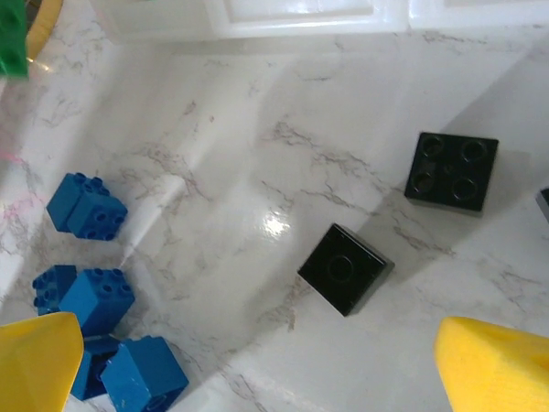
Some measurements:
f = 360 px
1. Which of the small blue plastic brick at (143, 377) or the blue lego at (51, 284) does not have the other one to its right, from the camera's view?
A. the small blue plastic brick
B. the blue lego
A
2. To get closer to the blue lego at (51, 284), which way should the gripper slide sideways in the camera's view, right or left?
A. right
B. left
B
